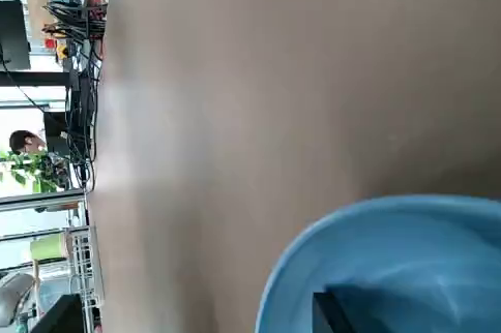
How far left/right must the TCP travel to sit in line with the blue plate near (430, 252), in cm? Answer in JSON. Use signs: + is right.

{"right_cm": 6.6}

